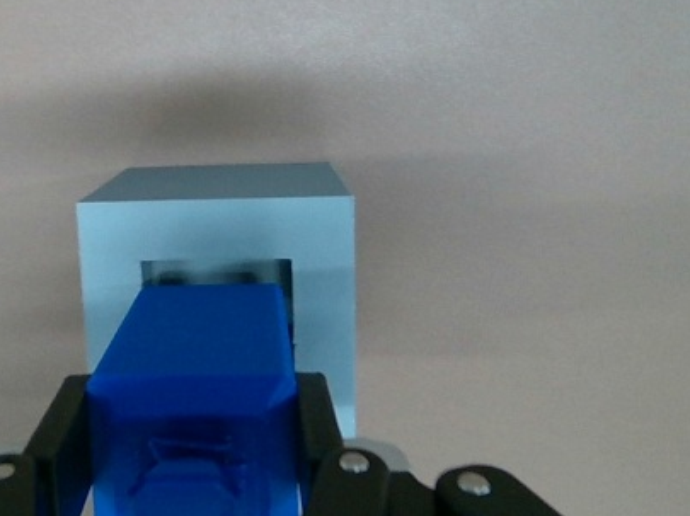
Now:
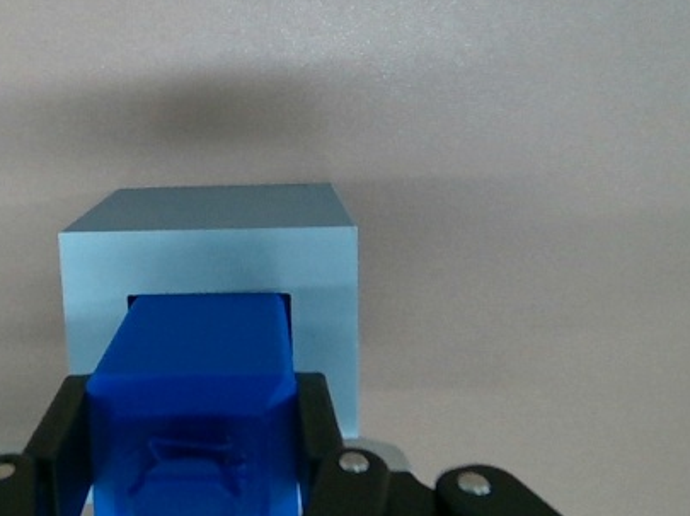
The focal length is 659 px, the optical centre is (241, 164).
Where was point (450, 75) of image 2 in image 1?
[439, 55]
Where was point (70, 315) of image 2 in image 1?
[88, 290]
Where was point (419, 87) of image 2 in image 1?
[410, 67]
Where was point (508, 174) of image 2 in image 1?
[494, 148]
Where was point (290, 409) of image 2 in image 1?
on the gripper
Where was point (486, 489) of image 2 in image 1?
on the gripper
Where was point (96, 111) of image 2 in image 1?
[104, 94]
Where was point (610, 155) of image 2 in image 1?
[590, 129]
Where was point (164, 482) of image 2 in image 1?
moved
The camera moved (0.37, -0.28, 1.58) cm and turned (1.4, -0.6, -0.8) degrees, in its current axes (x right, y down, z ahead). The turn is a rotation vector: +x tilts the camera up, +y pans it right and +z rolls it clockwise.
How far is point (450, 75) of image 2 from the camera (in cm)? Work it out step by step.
In image 1: (439, 55)
Lens distortion: small
Without the rotation = (439, 55) rotated by (-1.4, 0.6, 0.8) degrees = (447, 74)
Shift in x = 447 - 450 = -3 px, too small to triangulate
Estimated depth ≈ 26.8 cm
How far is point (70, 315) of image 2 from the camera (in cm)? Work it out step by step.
In image 1: (88, 290)
Lens distortion: small
Without the rotation = (88, 290) rotated by (-1.4, 0.6, 0.8) degrees = (93, 304)
Shift in x = 93 - 70 = 23 px
Pixels from centre = 93 - 241 = -148 px
Depth = (focal length * move right - pixels from centre * move ahead) / shift = (659 * 0.37 - (-148) * 1.58) / 23 = (243.83 - (-233.84)) / 23 = 477.67 / 23 = 20.8 cm
